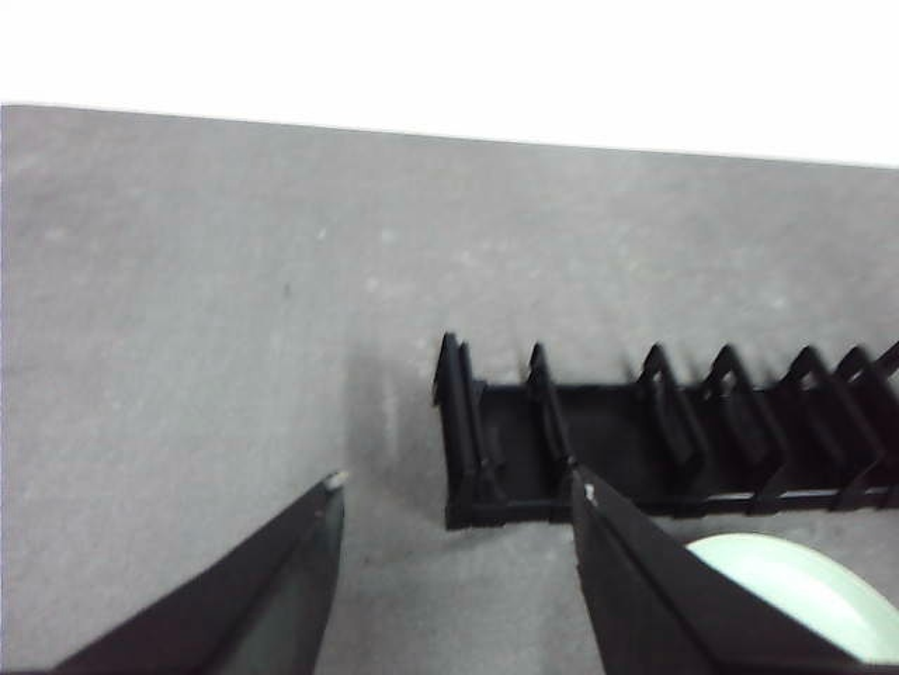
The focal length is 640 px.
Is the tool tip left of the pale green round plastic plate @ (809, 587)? Yes
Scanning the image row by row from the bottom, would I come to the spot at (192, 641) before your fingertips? Yes
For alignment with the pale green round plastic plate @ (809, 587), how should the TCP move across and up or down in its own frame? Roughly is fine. Right 10in; down 10in
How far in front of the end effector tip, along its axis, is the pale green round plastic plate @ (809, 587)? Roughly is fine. 10in
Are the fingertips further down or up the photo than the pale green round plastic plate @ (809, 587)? Up
